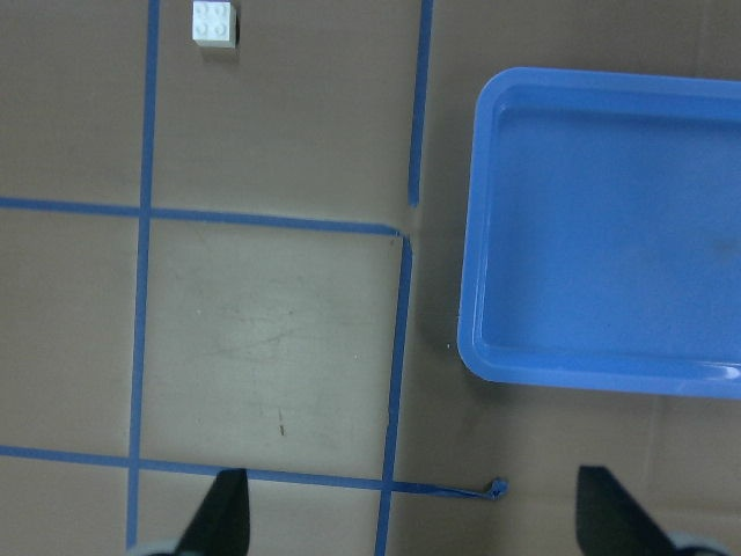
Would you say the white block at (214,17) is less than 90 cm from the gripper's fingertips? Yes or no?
yes

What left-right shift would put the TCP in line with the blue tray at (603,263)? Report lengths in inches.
right 7.5 in

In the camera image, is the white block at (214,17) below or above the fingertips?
above

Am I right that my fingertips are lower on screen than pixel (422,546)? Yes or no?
no

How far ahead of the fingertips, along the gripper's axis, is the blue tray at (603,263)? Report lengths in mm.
approximately 329 mm

